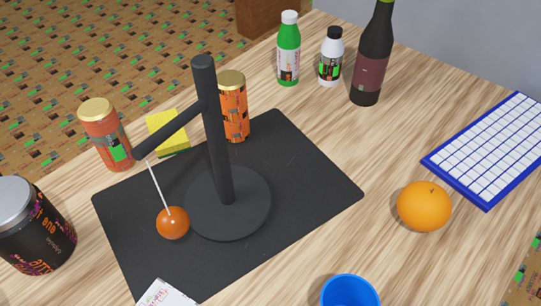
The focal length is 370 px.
Input: Tell me the distance from the viewpoint to the sponge @ (173, 142).
[A] 66 centimetres
[B] 106 centimetres
Output: A
Input: The keyboard @ (491, 152) is less than 100 centimetres from camera, true?
[A] No
[B] Yes
Output: B
Input: I need the actual distance from the sponge @ (173, 142) to the keyboard @ (491, 152), not the on-screen one.
[A] 35 centimetres
[B] 56 centimetres
Output: B
Input: Camera-to-bottle @ (288, 50) range?
[A] 127 centimetres
[B] 73 centimetres
Output: B
